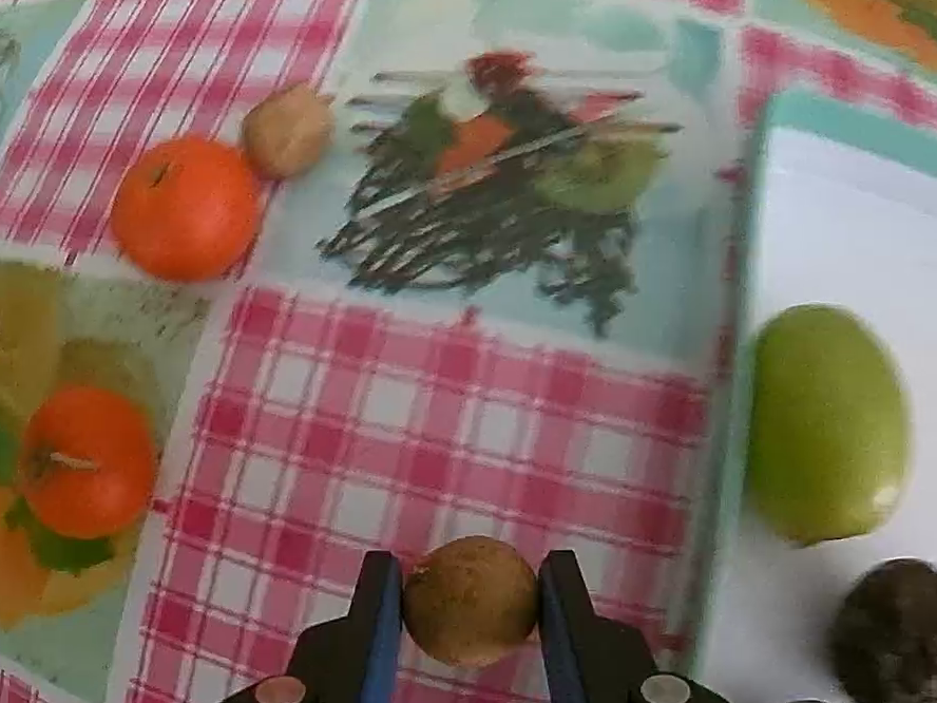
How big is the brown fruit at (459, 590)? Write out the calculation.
Real size ≈ 2.4 cm
Edge pixels: (425, 556), (516, 647)
Apparent size = √((516 − 425)² + (647 − 556)²) = 129 px
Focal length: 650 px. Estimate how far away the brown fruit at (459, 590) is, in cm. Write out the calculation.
Distance = focal length × real size / apparent size = 650 × 2.4 / 129 = 12.1 cm
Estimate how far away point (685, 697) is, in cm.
7.5
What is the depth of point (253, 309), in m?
0.161
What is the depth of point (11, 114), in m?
0.187
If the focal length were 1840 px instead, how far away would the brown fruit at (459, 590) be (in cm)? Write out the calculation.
Distance = focal length × real size / apparent size = 1840 × 2.4 / 129 = 34.2 cm
